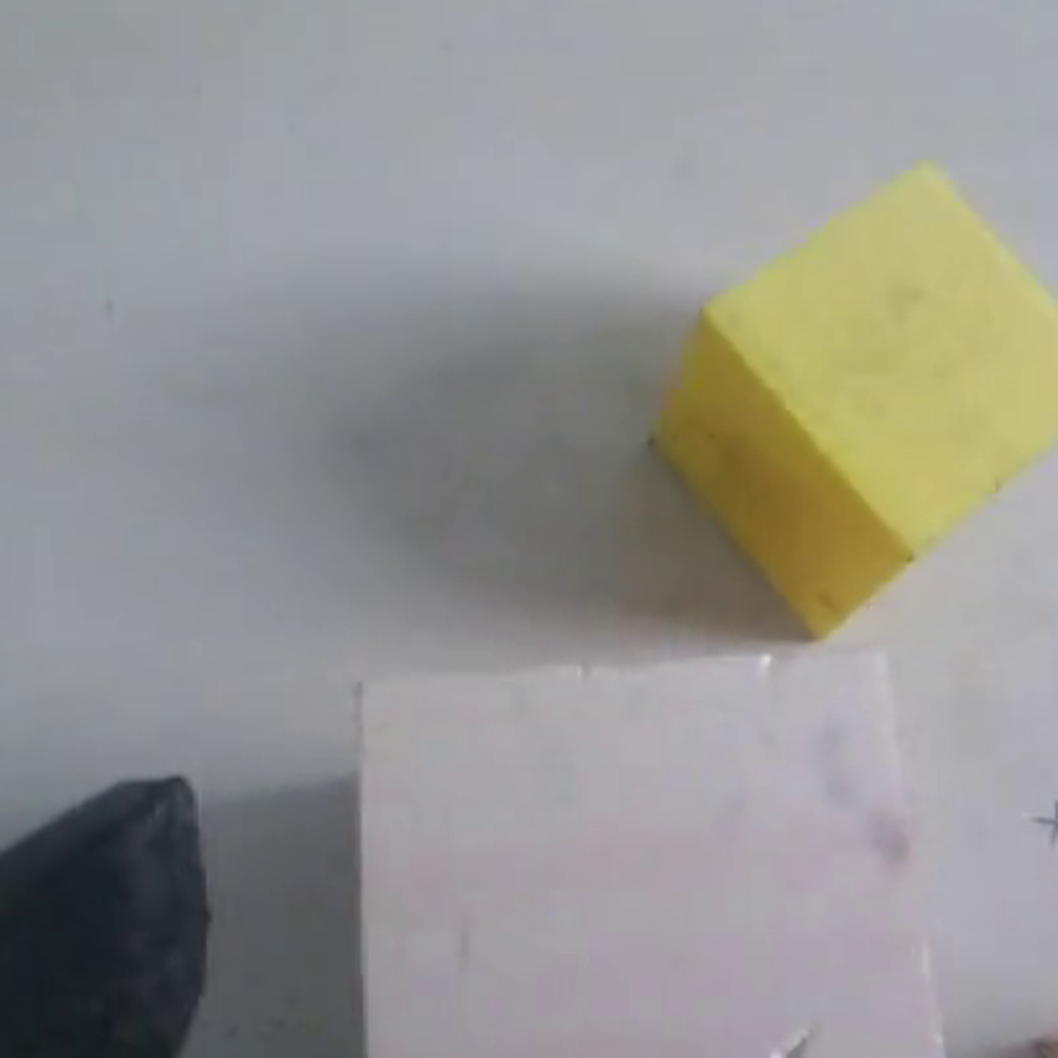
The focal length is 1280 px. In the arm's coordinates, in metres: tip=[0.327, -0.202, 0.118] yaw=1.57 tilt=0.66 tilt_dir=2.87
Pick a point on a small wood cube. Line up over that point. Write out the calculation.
Small wood cube: pixel (654, 996)
Going straight down, the gripper lands at: (615, 890)
Offset right in the picture ≈ 0.006 m
Offset up in the picture ≈ -0.014 m
Picture right, in the arm's axes = (cos(yaw), sin(yaw)) = (cos(1.57), sin(1.57)) = (0.001, 1.000)
Picture up, in the arm's axes = (-sin(yaw), cos(yaw)) = (-1.000, 0.001)
Move = offset right × picture right + offset up × picture up = 0.006 × (0.001, 1.000) + (-0.014) × (-1.000, 0.001) = (0.014, 0.006) m
New position = tip + move = (0.327, -0.202) + (0.014, 0.006) = (0.341, -0.196) m
Distance to move = √(0.014² + 0.006²) = 0.015 m
Lined up already (within 0.02 m)? 0.015 < 0.02, so yes
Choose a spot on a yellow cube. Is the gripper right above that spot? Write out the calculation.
Yellow cube: pixel (868, 387)
Going straight down, the gripper lands at: (615, 890)
Offset right in the picture ≈ 0.048 m
Offset up in the picture ≈ 0.089 m
Picture right, in the arm's axes = (cos(yaw), sin(yaw)) = (cos(1.57), sin(1.57)) = (0.001, 1.000)
Picture up, in the arm's axes = (-sin(yaw), cos(yaw)) = (-1.000, 0.001)
Move = offset right × picture right + offset up × picture up = 0.048 × (0.001, 1.000) + 0.089 × (-1.000, 0.001) = (-0.089, 0.048) m
New position = tip + move = (0.327, -0.202) + (-0.089, 0.048) = (0.238, -0.154) m
Distance to move = √((-0.089)² + 0.048²) = 0.101 m
Lined up (within 0.02 m)? 0.101 ≥ 0.02, so no
